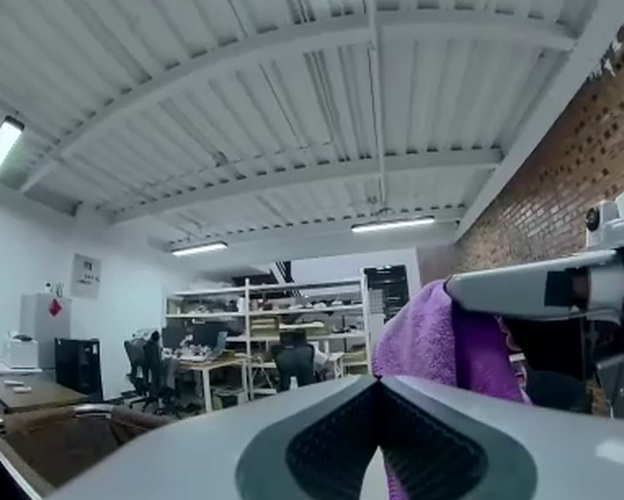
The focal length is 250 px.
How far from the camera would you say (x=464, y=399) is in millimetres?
68

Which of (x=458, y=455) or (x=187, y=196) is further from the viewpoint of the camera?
(x=187, y=196)

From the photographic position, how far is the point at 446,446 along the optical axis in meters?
0.057

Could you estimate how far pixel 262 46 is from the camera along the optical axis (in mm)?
1517

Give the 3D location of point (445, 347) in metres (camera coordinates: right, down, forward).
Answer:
(0.063, 0.049, 0.104)

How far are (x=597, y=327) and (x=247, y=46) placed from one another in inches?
88.39

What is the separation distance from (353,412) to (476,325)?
0.074 m

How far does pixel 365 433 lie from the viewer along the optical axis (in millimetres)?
91

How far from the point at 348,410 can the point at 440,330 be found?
0.060 m

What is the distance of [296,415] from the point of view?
7.4 cm

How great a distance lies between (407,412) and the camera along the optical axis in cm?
7.9

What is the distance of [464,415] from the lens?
59 mm

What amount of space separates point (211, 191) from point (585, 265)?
146.60 inches

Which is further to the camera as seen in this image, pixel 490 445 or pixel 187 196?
pixel 187 196

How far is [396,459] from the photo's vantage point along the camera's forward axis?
0.083m

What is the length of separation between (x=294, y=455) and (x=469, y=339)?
96 millimetres

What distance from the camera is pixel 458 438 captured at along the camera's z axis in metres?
0.053

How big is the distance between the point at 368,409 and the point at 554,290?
10.2 cm

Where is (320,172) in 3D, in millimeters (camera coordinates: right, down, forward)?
(94, -978, 3056)

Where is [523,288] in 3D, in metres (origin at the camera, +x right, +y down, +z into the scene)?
(0.100, 0.020, 0.090)
